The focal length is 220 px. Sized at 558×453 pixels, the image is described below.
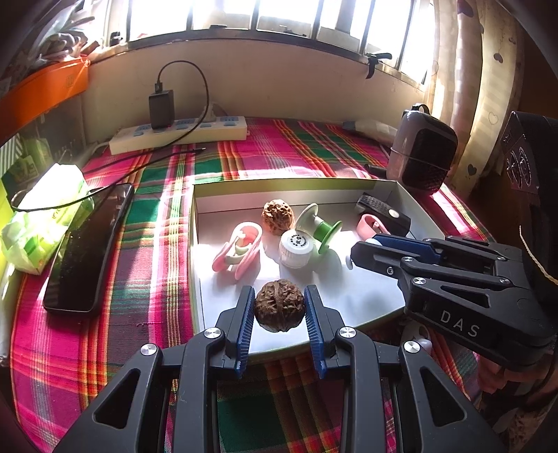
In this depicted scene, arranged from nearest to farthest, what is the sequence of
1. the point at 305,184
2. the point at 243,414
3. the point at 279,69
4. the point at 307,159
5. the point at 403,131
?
the point at 243,414 → the point at 305,184 → the point at 403,131 → the point at 307,159 → the point at 279,69

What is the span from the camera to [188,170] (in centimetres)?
25.5

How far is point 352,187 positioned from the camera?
22.7cm

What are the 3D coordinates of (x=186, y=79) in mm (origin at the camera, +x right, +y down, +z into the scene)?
(-195, -331, 330)

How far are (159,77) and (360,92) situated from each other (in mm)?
477

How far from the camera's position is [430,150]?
240 millimetres

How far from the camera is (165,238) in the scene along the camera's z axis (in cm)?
17.5

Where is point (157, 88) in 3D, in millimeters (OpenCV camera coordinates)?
(-208, -255, 260)

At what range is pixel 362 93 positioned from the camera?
44.8 cm

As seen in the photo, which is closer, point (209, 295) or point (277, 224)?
point (209, 295)

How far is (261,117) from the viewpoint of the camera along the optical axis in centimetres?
45.0

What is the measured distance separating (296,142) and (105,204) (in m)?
0.324

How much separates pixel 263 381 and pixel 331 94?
22.47 inches

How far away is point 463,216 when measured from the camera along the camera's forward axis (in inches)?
11.97

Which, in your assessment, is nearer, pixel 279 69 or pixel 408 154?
pixel 408 154

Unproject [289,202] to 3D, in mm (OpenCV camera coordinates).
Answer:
(11, -35, 220)

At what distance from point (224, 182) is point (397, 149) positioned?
252 mm

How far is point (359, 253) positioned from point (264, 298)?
7.7 centimetres

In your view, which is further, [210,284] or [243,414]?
[210,284]

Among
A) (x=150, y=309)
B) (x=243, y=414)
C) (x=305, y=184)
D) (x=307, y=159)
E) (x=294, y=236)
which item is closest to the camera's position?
(x=243, y=414)

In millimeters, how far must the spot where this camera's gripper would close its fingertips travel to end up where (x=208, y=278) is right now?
57

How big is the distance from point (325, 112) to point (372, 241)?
0.458 metres

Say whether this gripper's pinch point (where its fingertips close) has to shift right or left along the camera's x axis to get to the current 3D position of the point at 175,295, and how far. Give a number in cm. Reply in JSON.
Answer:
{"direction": "left", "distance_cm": 7.6}

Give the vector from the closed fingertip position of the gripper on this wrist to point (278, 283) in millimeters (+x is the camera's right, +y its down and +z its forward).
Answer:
(0, -9, -12)

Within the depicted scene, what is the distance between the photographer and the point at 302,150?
34.3cm

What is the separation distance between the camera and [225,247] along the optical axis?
15.5 centimetres

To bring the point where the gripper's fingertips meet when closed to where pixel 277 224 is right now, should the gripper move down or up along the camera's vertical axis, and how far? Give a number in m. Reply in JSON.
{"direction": "up", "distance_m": 0.045}
